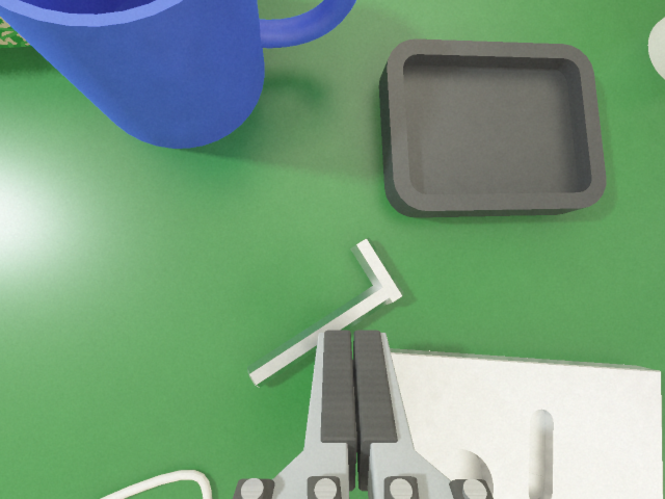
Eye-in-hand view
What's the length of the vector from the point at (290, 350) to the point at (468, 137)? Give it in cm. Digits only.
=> 12
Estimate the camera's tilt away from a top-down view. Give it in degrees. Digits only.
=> 9
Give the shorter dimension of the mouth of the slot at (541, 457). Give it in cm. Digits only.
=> 1
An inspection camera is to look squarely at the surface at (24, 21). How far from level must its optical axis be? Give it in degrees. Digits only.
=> 0
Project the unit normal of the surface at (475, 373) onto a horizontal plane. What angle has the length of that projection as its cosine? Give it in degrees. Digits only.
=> 90
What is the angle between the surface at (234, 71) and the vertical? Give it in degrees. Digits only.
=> 0
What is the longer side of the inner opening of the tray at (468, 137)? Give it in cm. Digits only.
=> 8
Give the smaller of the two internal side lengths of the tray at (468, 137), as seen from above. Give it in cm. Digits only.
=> 6
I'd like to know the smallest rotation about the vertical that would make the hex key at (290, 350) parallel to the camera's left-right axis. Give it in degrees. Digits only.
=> 32
